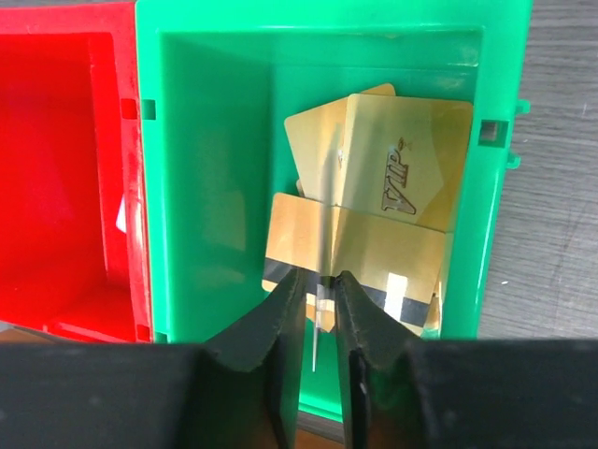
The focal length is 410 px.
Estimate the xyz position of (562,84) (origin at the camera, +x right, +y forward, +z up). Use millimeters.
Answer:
(105, 154, 56)

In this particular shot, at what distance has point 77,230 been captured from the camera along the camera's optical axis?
25.5cm

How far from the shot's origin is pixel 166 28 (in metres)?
0.131

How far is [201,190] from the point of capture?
161mm

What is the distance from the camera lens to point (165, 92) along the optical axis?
0.452 ft

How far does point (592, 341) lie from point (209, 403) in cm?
3.7

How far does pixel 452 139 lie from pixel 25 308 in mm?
241

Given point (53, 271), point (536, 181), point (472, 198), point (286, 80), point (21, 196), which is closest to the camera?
point (472, 198)

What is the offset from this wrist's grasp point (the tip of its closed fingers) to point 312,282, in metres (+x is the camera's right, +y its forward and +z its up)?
(0.000, 0.054, -0.009)

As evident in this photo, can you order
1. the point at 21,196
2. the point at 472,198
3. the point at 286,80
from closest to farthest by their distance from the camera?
the point at 472,198, the point at 286,80, the point at 21,196

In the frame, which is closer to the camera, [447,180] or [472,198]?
[472,198]

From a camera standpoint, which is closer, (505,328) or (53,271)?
(505,328)

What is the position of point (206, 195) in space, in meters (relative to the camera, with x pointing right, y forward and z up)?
(-0.037, 0.165, 0.011)

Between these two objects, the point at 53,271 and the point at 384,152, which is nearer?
the point at 384,152

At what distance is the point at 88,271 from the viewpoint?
0.266 metres

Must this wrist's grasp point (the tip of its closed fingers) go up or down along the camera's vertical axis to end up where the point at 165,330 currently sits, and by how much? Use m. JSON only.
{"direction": "down", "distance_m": 0.022}

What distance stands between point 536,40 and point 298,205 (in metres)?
0.122

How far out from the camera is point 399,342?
7.8cm

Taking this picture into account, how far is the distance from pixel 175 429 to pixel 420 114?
0.160m

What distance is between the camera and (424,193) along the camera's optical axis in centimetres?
17.3

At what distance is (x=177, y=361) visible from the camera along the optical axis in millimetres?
34

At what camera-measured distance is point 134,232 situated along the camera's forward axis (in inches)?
6.14

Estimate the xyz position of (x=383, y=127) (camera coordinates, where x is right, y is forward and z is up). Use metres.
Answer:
(0.037, 0.174, 0.042)

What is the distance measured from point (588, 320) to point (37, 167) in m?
0.285

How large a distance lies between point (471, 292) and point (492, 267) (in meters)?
0.080

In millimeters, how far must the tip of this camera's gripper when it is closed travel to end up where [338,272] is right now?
48

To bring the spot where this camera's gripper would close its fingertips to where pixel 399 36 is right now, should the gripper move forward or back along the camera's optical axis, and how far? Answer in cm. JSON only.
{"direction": "back", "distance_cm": 3.8}
